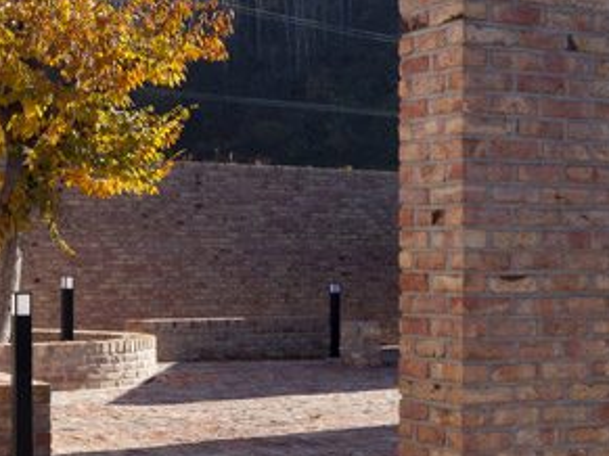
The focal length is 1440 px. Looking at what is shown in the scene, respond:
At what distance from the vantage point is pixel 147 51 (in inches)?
612

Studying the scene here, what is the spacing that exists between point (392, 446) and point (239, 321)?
9.11 metres

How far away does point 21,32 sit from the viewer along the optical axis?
50.2 ft

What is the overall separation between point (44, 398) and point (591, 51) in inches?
183

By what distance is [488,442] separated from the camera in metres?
5.72

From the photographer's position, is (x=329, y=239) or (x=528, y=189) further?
(x=329, y=239)

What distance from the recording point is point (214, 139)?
4289 centimetres

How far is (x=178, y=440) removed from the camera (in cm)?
1040

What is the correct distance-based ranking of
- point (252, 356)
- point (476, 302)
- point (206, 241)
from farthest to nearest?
1. point (206, 241)
2. point (252, 356)
3. point (476, 302)

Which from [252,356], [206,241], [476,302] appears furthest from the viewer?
[206,241]

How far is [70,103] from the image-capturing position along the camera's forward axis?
1498 cm

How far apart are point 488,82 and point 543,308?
0.95 m

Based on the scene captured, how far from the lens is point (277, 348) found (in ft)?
62.7

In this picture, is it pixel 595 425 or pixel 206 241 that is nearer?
pixel 595 425

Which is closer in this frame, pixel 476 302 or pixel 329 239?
pixel 476 302

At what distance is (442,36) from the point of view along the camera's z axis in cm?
581

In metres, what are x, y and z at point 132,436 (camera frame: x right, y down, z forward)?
(-1.27, 1.54, 10.71)

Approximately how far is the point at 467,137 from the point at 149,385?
9906 millimetres

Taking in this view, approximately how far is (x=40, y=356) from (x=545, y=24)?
9634mm

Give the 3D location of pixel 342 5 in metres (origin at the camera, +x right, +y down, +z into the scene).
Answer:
(1.25, -7.37, 47.63)

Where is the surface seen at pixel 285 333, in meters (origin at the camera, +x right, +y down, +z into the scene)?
(-0.25, 1.41, 19.23)

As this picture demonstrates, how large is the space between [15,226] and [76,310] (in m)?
6.41

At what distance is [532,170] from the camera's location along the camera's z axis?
5.84 meters
